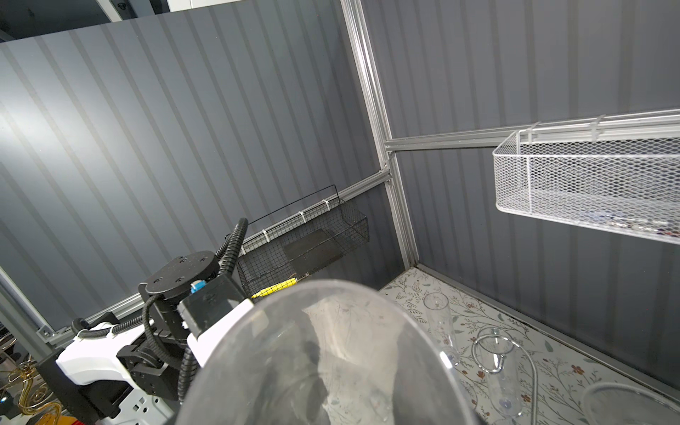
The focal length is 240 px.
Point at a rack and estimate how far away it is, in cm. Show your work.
Pixel: (586, 173)
Endpoints: (586, 120), (586, 227)
Size in the image = 227 - 120 = 107 px
True size: about 16.4 cm
Depth = focal length * true size / size in the image = 240 * 16.4 / 107 = 36.8 cm
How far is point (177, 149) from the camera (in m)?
0.603
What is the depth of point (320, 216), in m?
0.786
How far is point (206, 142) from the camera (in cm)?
62.8
